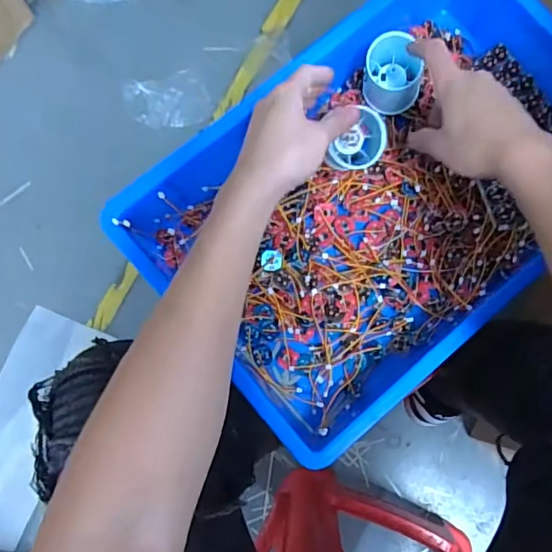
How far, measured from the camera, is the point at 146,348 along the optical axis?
11.49 inches

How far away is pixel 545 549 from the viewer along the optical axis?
29.5 cm

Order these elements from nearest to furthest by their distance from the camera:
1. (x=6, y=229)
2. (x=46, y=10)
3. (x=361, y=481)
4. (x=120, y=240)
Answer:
1. (x=120, y=240)
2. (x=361, y=481)
3. (x=6, y=229)
4. (x=46, y=10)

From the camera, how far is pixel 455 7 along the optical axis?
1.762ft

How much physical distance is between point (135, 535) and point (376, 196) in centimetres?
37.5

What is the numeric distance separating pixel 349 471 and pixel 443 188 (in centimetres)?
58.6

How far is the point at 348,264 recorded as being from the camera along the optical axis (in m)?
0.494

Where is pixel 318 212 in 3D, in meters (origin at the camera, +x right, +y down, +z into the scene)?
(0.043, -0.061, 0.503)

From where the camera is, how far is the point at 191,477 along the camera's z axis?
0.923 ft

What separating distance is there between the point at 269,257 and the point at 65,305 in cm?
73.6

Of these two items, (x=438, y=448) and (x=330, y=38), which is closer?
(x=330, y=38)

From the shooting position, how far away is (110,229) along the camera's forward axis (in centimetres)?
44.8

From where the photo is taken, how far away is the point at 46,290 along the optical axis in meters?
1.074

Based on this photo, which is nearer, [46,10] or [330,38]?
[330,38]

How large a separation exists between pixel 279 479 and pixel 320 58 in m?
0.707

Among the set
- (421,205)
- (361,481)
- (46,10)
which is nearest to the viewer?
(421,205)

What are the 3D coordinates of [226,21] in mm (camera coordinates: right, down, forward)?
(-98, -530, 1147)

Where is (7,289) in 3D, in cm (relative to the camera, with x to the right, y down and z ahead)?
(-51.1, 3.2, 104.0)

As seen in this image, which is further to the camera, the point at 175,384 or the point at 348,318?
the point at 348,318

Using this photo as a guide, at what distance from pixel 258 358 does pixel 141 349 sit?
20.6 centimetres

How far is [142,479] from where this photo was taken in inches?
9.89

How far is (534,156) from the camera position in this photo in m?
0.312

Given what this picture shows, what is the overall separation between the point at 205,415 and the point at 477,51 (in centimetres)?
47.9
